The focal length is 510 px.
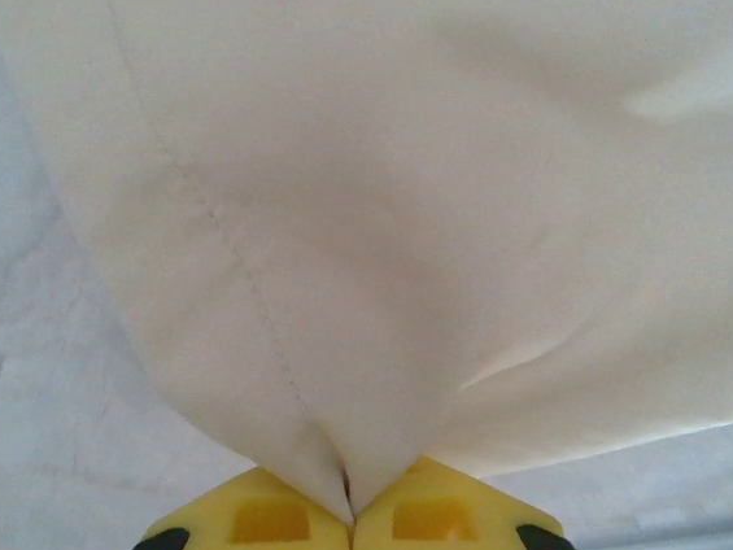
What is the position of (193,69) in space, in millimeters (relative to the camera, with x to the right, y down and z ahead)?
(-32, -39, 94)

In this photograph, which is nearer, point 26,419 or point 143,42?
point 143,42

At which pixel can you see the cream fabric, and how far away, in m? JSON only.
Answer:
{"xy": [367, 200], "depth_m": 0.103}

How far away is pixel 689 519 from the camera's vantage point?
13.7 cm

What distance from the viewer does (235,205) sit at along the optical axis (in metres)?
0.102

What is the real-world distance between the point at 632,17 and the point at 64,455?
0.154 meters

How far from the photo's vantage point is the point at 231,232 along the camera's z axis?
0.103 metres

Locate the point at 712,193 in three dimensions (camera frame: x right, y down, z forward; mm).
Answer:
(72, -17, 108)

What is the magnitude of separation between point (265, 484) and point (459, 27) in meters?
0.086

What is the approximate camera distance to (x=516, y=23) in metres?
0.095

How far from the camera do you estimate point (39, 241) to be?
10.2 centimetres

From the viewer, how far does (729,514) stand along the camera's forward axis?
0.137 metres

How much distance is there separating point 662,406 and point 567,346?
0.029 metres

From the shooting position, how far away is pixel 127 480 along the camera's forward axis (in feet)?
0.399

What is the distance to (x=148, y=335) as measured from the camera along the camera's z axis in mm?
107

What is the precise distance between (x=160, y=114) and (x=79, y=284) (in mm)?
41
